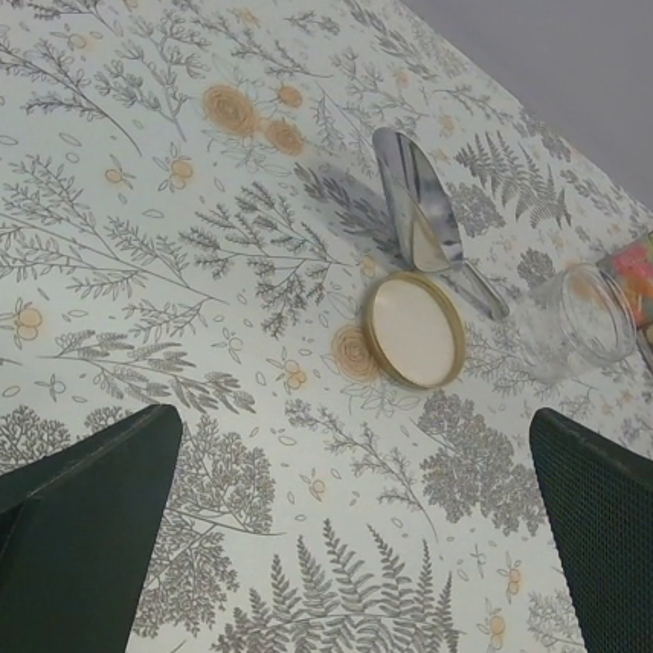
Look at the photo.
### How far left/right must the TCP travel to sit in line with the shiny metal scoop (cm)? Format: JSON Count right as positive.
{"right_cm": 4.3}

### Along the line the hand is pointing, how far ahead of the fingertips does the round cream lid lie (cm)? Format: JSON
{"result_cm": 20.3}

### Is the round cream lid left or right of the gripper, and by how much (cm)? Format: JSON Use signs: + is right.
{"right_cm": 4.2}

### What forward advance puts the fingertips level with the shiny metal scoop (cm)? Format: JSON
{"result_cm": 25.2}

